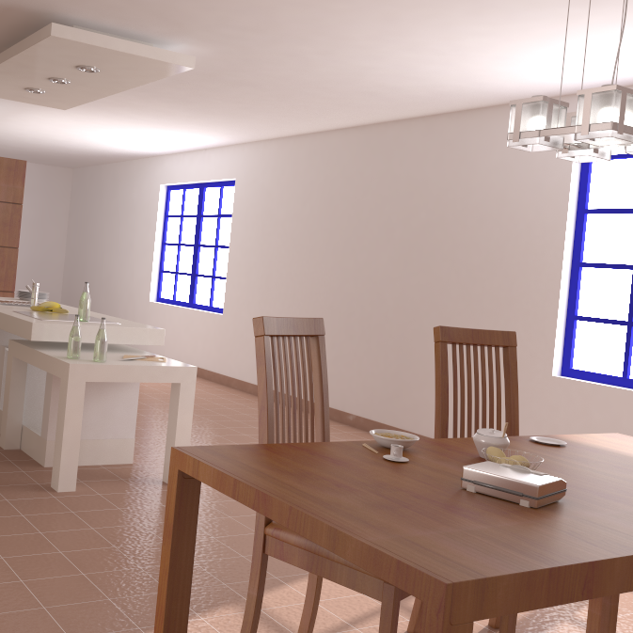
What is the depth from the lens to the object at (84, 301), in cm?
494.6
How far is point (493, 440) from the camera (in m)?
2.247
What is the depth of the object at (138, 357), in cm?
461.5
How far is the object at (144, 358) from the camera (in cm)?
466.3
